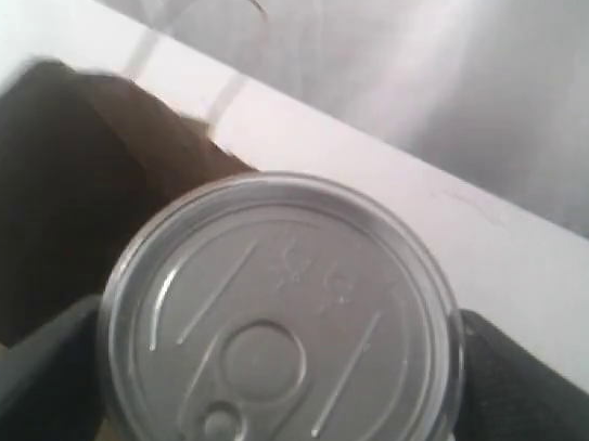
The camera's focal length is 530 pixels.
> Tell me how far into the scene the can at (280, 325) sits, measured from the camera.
9.6 cm.
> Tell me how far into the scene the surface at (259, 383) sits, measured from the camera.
9.2 cm.
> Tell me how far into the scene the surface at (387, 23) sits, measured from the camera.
68.3 cm.
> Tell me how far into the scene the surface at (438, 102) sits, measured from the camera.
71.9 cm.
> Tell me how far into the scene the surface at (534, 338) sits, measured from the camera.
55.0 cm.
